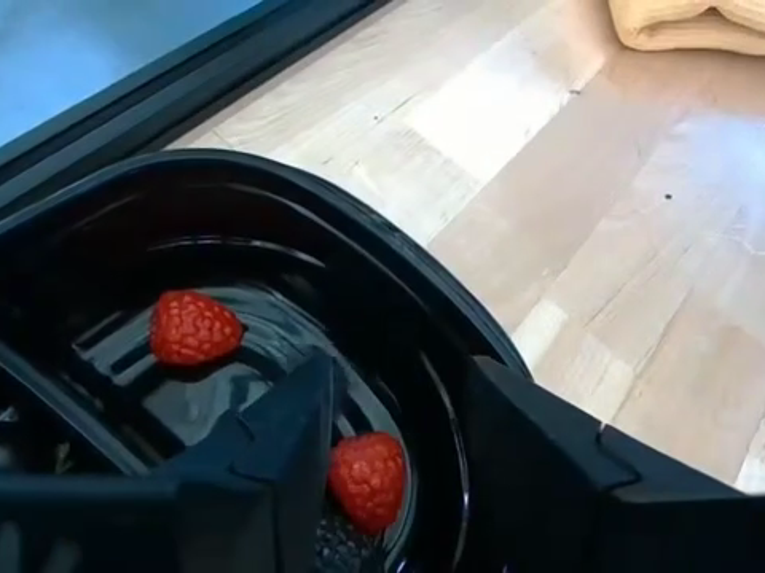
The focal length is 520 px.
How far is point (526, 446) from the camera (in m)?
0.07
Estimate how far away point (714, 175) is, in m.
0.27
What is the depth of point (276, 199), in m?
0.15
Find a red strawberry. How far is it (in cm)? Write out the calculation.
Position in the image: (367, 459)
Edges: (367, 435), (367, 532)
Size in the image = 532 - 435 = 97 px
Real size ≈ 2.6 cm
Depth = focal length × real size / size in the image = 520 × 2.6 / 97 = 13.9 cm
